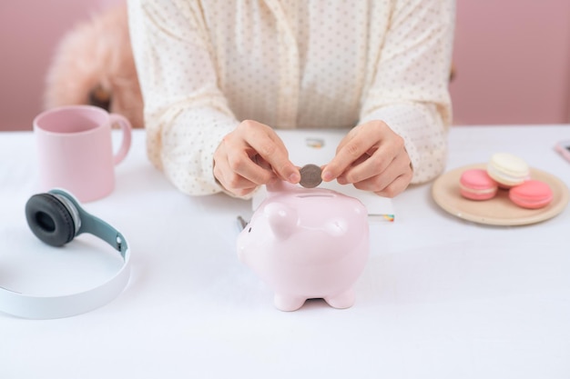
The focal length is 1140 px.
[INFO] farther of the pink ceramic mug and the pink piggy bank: the pink ceramic mug
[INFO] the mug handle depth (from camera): 1.3 m
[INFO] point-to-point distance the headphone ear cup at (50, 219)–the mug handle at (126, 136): 0.2 m
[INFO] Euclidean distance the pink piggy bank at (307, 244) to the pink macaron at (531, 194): 0.3 m
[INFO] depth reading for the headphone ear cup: 1.2 m
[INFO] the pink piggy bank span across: 0.1 m
